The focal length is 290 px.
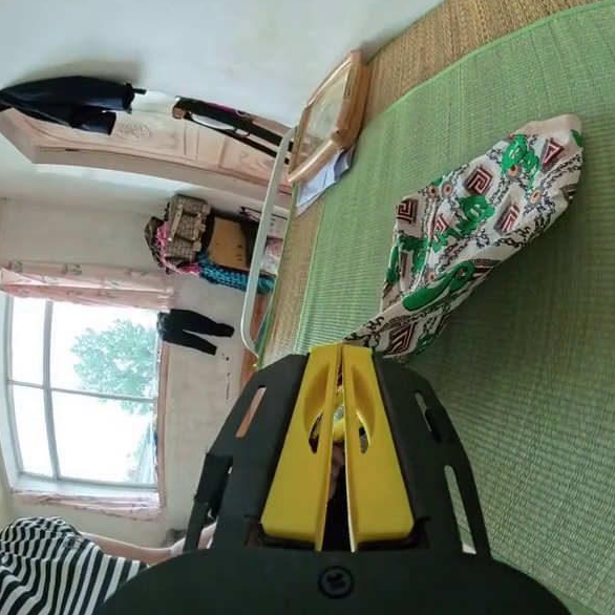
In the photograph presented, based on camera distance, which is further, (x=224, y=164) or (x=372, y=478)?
(x=224, y=164)

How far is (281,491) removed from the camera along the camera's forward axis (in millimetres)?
61

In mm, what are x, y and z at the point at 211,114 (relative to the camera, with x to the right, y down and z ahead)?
(-421, -833, 1115)

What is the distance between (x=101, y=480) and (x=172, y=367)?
68.47 inches

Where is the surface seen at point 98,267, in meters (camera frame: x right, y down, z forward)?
(-1.946, -0.438, 2.398)

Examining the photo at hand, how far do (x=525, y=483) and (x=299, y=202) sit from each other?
0.964 m

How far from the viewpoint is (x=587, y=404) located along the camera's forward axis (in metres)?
0.170

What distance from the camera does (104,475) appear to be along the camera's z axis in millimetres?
2643

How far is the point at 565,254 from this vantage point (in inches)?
8.49

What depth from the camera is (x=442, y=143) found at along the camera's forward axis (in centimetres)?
41.5

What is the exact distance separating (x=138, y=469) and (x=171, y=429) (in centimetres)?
74.3

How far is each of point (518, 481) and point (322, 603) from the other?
0.956 feet

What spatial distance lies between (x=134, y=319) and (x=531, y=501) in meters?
3.222

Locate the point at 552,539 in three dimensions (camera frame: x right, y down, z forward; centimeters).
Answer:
(22.2, 20.4, 15.0)

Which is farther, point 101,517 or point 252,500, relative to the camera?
point 101,517

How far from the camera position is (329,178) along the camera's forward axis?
77.4 centimetres

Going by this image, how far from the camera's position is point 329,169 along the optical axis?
0.775 meters

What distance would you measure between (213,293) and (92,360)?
1468 millimetres

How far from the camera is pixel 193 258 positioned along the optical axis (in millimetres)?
2256

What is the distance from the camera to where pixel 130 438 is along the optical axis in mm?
2772

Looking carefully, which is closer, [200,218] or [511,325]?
[511,325]

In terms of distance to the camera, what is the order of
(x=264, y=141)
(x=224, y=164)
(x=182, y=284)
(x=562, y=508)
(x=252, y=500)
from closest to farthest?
(x=252, y=500), (x=562, y=508), (x=264, y=141), (x=224, y=164), (x=182, y=284)

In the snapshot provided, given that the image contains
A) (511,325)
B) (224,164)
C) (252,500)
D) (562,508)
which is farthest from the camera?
(224,164)
